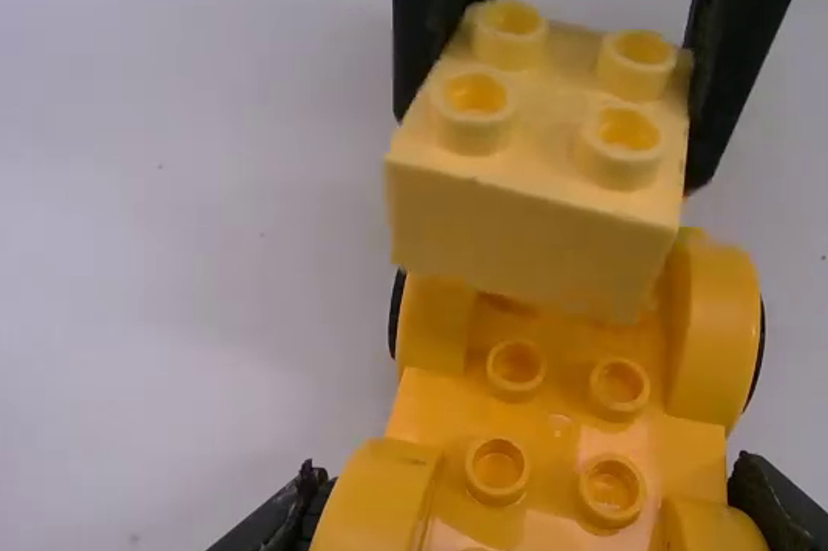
<question>How wide is the lighter yellow block at pixel 536,161, for grasping purposes?</question>
<answer>3.2 centimetres.</answer>
<question>Report the depth value at the lighter yellow block at pixel 536,161.</question>
<answer>6.8 centimetres.</answer>
